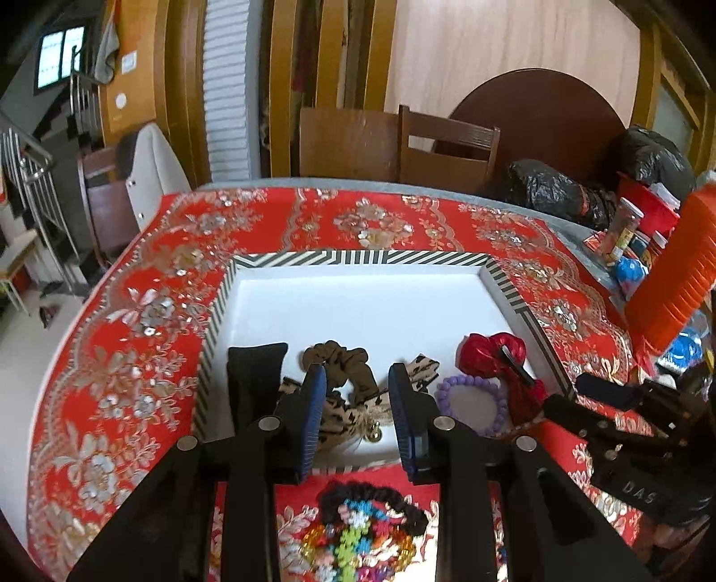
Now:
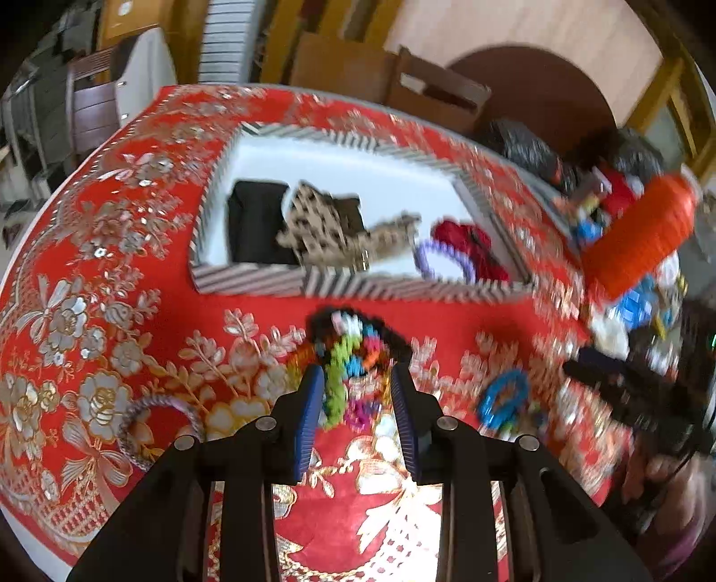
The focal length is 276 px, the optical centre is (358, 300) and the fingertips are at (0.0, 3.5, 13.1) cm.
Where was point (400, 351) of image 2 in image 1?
[412, 530]
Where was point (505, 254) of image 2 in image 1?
[541, 362]
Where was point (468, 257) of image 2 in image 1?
[498, 386]
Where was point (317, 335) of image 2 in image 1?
[327, 518]
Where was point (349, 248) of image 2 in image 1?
[357, 421]
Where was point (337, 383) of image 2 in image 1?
[347, 562]
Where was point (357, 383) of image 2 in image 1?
[370, 553]
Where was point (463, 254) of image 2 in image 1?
[493, 382]
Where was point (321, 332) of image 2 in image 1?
[331, 516]
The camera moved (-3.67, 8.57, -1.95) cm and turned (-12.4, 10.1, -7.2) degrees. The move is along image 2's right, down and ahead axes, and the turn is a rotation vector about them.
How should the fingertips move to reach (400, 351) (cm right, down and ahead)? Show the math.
Same point in image 1: (412, 530)
Lens distortion: too large to triangulate
Depth by eye ~ 19.9 cm
Right of the camera = (x - centre x) * depth / focal length = (400 - 358) * 19.9 / 276 = 3.0 cm
Down from the camera = (y - centre y) * depth / focal length = (351 - 300) * 19.9 / 276 = 3.7 cm
Offset = (right, down, depth) - fingertips = (3.0, 3.7, 19.9) - (0.0, 3.5, 13.1) = (3.0, 0.2, 6.8) cm
If I closed now, would that point be between the fingertips? no
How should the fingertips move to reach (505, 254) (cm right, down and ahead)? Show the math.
Same point in image 1: (541, 362)
Lens distortion: too large to triangulate
Depth by eye ~ 30.6 cm
Right of the camera ~ 18.3 cm
Down from the camera ~ -5.7 cm
Offset = (right, down, depth) - fingertips = (18.3, -5.7, 30.6) - (0.0, 3.5, 13.1) = (18.3, -9.2, 17.5) cm
If I closed now, would that point be between the fingertips? no
